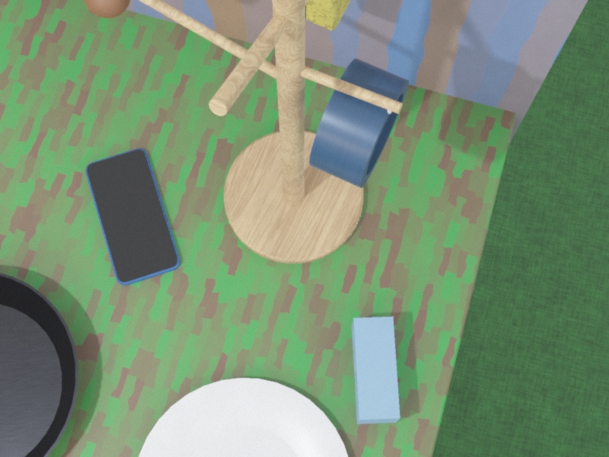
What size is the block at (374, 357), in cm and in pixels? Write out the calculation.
True size ~ 10.8 cm
Edge pixels: (372, 317), (378, 422)
Size in pixels = sqrt((378 - 372)**2 + (422 - 317)**2) = 105 px
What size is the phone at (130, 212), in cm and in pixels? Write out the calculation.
True size ~ 15.0 cm
Edge pixels: (113, 156), (150, 277)
Size in pixels = sqrt((150 - 113)**2 + (277 - 156)**2) = 127 px
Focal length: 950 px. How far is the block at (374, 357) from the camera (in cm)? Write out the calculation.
Depth = focal length * true size / size in pixels = 950 * 10.8 / 105 = 97.7 cm
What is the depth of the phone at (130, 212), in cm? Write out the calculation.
Depth = focal length * true size / size in pixels = 950 * 15.0 / 127 = 112.2 cm
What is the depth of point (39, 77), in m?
1.13
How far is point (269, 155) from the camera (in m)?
1.08
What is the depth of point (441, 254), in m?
1.06
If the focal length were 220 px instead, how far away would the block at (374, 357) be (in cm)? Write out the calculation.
Depth = focal length * true size / size in pixels = 220 * 10.8 / 105 = 22.6 cm
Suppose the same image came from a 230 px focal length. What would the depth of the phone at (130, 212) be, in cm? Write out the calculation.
Depth = focal length * true size / size in pixels = 230 * 15.0 / 127 = 27.2 cm
